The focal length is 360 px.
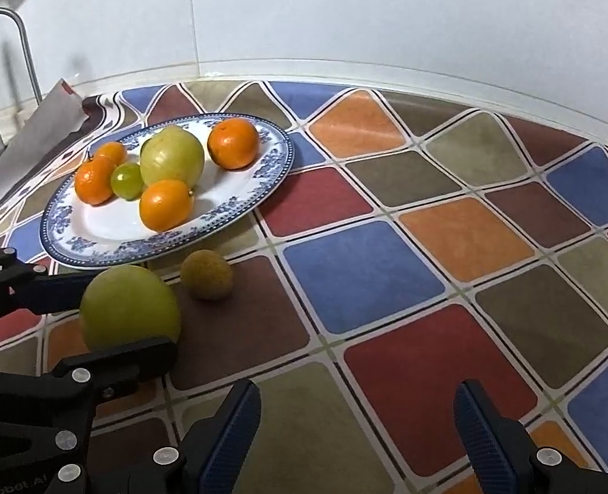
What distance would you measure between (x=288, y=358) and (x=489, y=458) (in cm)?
10.1

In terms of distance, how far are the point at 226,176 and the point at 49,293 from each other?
6.44 inches

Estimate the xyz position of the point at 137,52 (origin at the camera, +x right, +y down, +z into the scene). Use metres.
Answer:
(-0.223, -0.255, 0.383)

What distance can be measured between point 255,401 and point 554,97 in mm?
342

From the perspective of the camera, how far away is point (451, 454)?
115 millimetres

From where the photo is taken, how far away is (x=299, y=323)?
0.170m

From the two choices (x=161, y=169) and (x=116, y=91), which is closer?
(x=161, y=169)

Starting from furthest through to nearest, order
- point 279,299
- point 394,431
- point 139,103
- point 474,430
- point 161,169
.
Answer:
1. point 139,103
2. point 161,169
3. point 279,299
4. point 394,431
5. point 474,430

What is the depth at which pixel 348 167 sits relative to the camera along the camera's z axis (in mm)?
275

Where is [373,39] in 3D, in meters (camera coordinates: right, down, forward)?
(0.057, -0.196, 0.293)

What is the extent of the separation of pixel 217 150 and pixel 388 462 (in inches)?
9.20

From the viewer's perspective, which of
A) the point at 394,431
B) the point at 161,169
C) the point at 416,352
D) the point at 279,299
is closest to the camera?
the point at 394,431

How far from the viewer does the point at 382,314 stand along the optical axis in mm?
170

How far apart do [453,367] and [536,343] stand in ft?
0.163

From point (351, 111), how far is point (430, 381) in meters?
0.247

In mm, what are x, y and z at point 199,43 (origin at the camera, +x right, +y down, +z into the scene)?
(-126, -233, 353)

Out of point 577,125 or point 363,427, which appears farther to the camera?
point 577,125

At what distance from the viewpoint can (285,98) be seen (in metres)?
0.328

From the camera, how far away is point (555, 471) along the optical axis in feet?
0.176

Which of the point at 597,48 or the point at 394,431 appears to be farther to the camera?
the point at 597,48

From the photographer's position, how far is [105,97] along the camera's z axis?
1.325 ft

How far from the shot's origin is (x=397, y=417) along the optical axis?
0.130 m

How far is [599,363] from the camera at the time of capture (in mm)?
132
